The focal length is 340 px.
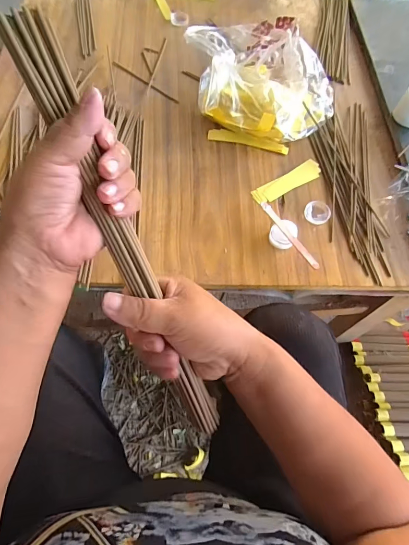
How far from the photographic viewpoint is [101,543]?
20.5 centimetres

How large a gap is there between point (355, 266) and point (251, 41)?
1.567ft

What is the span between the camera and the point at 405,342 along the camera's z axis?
2.713 feet

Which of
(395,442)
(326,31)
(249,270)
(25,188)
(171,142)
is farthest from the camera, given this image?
(326,31)

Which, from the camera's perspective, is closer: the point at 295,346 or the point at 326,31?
the point at 295,346

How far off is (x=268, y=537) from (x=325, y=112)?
61.2 centimetres

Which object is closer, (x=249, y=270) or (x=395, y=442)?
(x=249, y=270)

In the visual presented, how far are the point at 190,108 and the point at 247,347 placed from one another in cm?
49.3

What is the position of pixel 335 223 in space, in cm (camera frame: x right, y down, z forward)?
(19.6, -7.4, 50.3)

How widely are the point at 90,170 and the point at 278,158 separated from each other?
406 mm

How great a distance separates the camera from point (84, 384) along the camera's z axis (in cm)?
41.3

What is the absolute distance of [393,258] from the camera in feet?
1.586

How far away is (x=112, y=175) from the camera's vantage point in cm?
21.8

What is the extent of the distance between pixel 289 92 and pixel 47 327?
19.51 inches

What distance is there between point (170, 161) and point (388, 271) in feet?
1.204

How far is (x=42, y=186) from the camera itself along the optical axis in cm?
20.4

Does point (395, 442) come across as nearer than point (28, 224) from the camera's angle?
No

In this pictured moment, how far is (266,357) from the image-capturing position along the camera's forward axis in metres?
0.256

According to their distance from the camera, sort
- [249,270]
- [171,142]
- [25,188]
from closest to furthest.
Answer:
[25,188]
[249,270]
[171,142]

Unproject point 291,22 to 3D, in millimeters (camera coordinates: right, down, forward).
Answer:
(159, -455, 612)

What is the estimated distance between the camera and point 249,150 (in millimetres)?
562

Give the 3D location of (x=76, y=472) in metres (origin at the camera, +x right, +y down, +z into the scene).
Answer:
(-0.134, 0.211, 0.353)

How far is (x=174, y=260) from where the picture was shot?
1.520 ft
